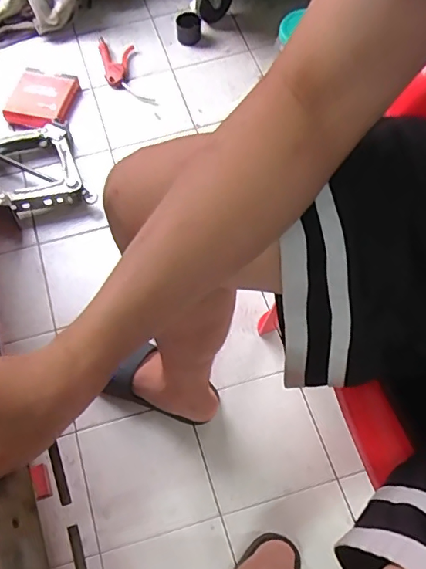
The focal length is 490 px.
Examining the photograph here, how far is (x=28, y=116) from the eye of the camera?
1063 millimetres

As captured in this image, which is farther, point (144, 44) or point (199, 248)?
point (144, 44)

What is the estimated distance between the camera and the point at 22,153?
3.419ft

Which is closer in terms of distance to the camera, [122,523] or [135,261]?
[135,261]

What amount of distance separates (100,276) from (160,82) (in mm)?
490

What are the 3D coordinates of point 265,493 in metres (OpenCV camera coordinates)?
(0.085, 0.341, 0.768)

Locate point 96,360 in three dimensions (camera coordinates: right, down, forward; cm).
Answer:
(-6.8, 4.5, 27.7)

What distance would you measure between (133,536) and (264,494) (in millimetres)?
218

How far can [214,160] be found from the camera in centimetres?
33.4

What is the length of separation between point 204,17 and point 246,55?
0.139 metres

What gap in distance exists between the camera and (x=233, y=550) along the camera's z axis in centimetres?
72.1

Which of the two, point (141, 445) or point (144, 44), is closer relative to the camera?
point (141, 445)

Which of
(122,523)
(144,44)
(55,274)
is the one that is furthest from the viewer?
(144,44)

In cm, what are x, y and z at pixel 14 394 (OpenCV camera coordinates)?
(-10.6, 5.9, 24.9)

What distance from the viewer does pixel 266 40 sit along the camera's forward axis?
1242 mm

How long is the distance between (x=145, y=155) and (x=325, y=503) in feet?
2.035

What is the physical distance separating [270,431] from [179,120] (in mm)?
721

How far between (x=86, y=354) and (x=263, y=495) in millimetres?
595

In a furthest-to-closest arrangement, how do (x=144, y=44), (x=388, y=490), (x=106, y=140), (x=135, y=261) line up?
(x=144, y=44), (x=106, y=140), (x=388, y=490), (x=135, y=261)

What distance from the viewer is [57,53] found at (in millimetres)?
1166

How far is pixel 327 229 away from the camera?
385 millimetres

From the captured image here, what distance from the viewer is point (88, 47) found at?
3.847ft

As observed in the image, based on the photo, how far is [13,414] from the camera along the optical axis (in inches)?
9.66
